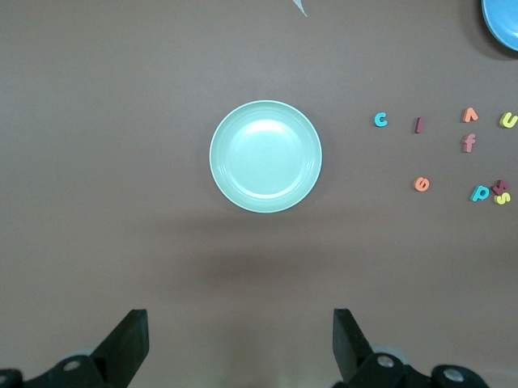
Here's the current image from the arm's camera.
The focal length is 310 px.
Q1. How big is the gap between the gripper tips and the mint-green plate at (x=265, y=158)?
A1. The mint-green plate at (x=265, y=158) is 42.7 centimeters away.

